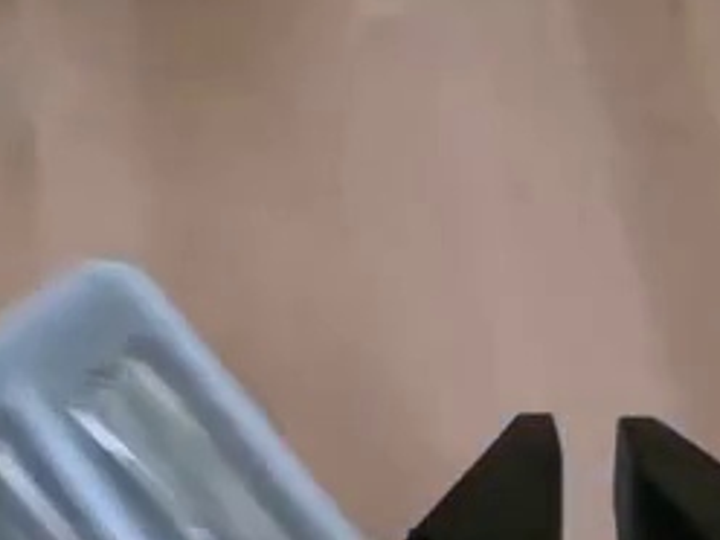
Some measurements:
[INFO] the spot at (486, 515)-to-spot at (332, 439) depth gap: 30 centimetres
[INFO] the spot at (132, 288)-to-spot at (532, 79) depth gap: 7 centimetres
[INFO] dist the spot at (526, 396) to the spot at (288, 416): 9 centimetres
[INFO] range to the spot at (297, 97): 41 centimetres
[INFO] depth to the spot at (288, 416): 38 centimetres
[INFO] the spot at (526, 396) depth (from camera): 37 centimetres
